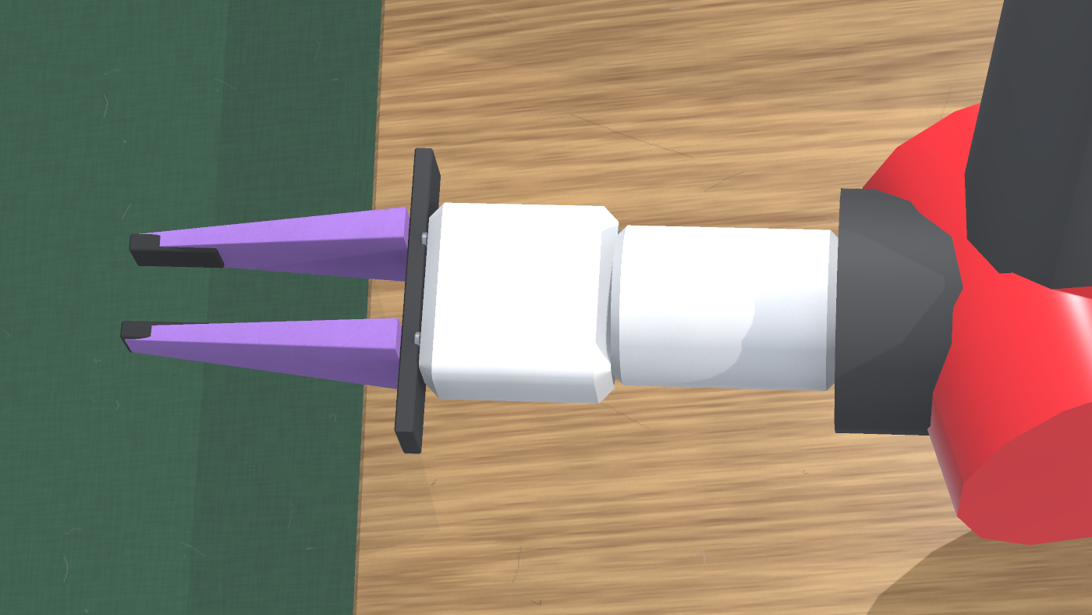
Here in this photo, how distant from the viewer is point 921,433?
44.42 inches

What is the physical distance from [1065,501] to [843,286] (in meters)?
0.100

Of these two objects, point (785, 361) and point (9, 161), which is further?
point (9, 161)

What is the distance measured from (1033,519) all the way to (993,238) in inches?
3.83

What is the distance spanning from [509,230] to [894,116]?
26.3 centimetres

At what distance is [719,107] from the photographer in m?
1.371

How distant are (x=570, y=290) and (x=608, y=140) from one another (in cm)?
25.5

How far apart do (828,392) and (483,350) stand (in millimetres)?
222

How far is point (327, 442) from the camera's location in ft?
7.238

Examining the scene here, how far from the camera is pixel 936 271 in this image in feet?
3.591

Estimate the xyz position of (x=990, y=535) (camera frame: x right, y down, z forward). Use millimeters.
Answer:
(141, 72, 1123)

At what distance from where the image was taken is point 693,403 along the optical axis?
51.89 inches

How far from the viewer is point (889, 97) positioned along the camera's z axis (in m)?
1.355

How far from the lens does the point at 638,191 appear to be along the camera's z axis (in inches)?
53.66

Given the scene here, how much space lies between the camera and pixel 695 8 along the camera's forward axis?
1.393 meters

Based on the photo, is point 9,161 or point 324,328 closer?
point 324,328

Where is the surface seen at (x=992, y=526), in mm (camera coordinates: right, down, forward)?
(141, 69, 1118)

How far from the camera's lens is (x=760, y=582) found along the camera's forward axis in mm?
1280

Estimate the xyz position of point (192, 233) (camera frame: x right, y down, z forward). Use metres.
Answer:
(-0.115, -0.024, 1.151)

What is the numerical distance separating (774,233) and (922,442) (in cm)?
19.0
